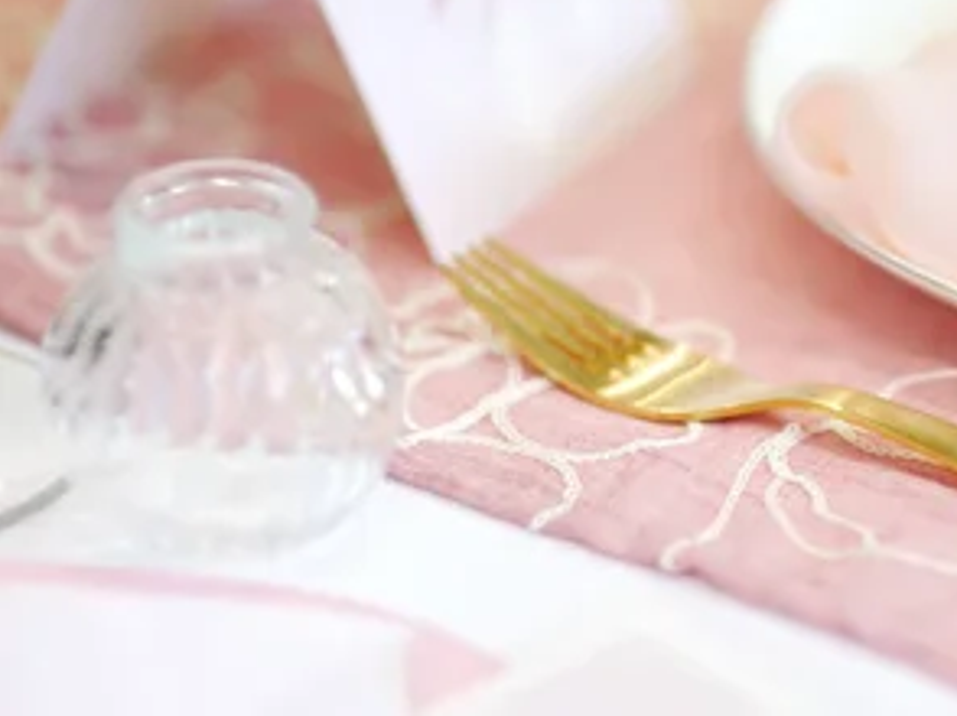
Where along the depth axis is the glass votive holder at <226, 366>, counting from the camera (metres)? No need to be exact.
0.60 metres

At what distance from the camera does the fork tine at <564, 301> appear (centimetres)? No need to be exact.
68 centimetres

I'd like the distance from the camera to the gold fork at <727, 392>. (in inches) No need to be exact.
26 inches

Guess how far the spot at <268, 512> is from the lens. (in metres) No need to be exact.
0.61 metres

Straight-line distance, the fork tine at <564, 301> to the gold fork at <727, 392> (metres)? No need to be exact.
0.05 metres

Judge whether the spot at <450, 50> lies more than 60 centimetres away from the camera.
yes

